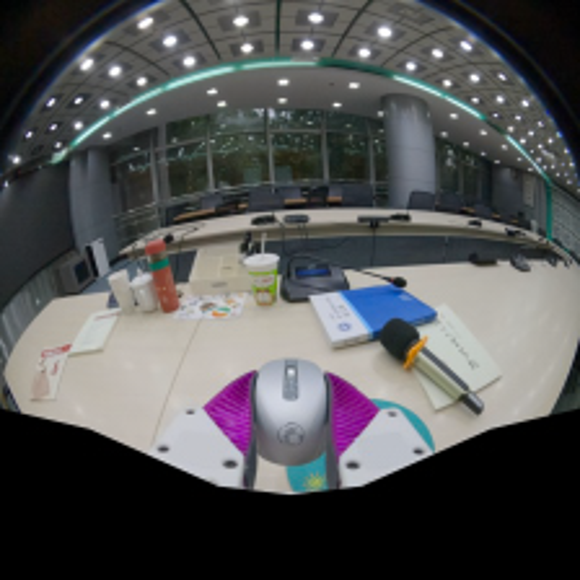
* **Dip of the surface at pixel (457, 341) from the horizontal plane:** 5°
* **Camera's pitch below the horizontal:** 27°
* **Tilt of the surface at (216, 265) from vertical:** 64°
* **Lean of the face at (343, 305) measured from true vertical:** 89°
